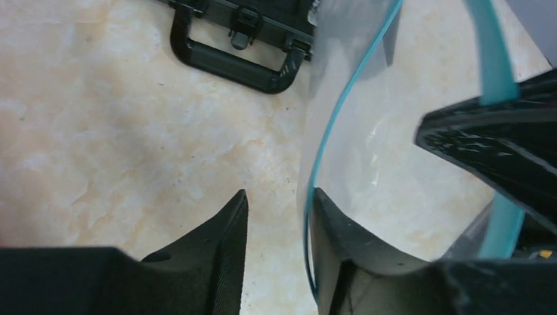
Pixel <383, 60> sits 42.9 cm from the camera.
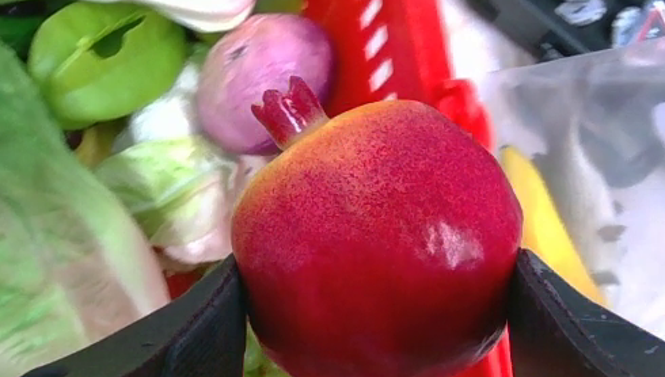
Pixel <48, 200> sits 23.0 cm from the camera.
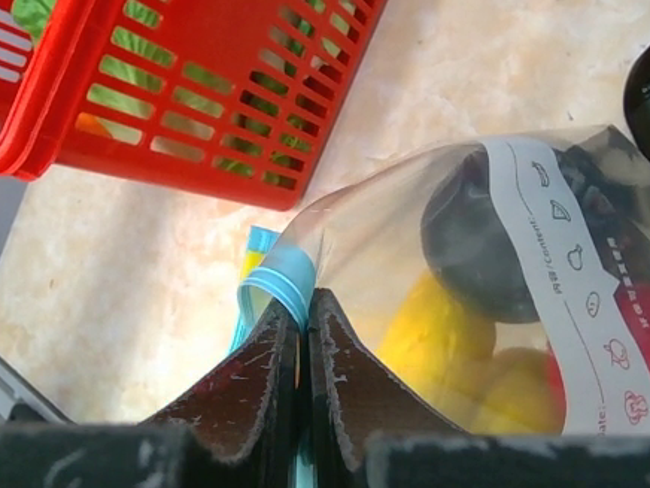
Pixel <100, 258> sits 63.0 cm from the camera.
